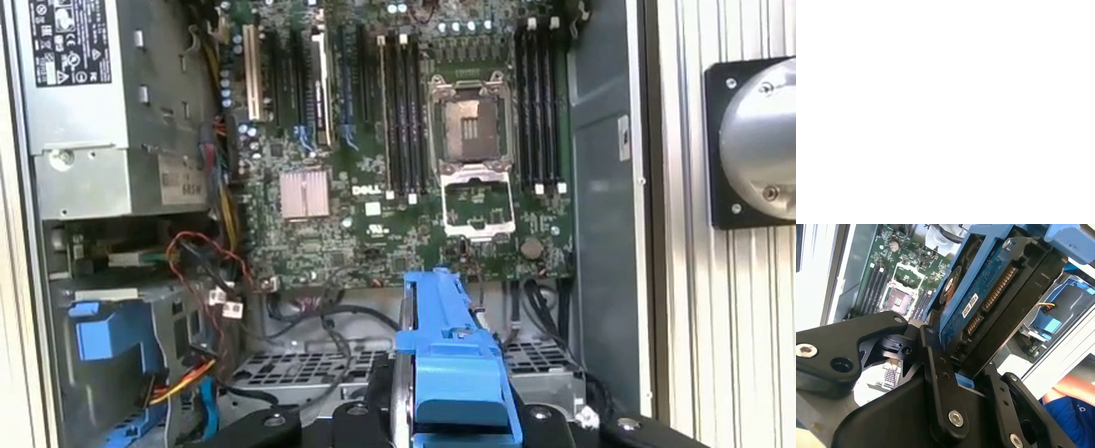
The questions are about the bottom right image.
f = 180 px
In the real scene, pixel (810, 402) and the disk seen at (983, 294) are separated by 8.4 centimetres, point to point.
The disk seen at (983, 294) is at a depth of 9.6 centimetres.
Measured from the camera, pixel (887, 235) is 38.3 centimetres away.
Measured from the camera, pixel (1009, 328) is 9.1 centimetres away.
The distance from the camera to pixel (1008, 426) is 7.3 centimetres.
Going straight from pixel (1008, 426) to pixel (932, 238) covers 32.2 centimetres.
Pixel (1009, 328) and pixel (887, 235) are 39.1 centimetres apart.
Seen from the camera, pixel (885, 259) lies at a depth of 40.6 centimetres.
